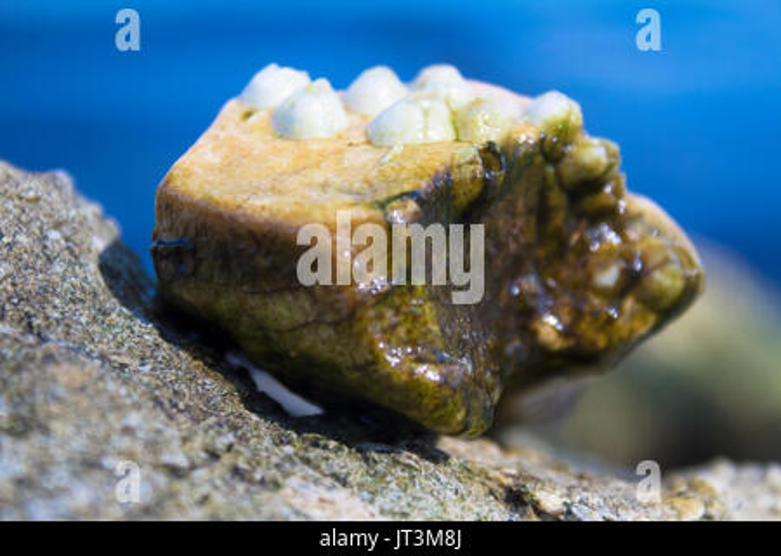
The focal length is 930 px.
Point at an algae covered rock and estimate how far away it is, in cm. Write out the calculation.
Location: (419, 176)
Endpoints: (158, 228), (700, 270)
Span in the image = sqrt((700 - 158)**2 + (270 - 228)**2) = 544 px
Real span ~ 6.1 cm
Depth = focal length * real span / span in the image = 930 * 6.1 / 544 = 10.4 cm
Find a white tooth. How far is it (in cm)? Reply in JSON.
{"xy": [413, 122], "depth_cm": 10.7}
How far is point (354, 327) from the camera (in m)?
0.095
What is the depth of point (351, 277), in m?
0.094
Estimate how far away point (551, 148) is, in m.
0.115
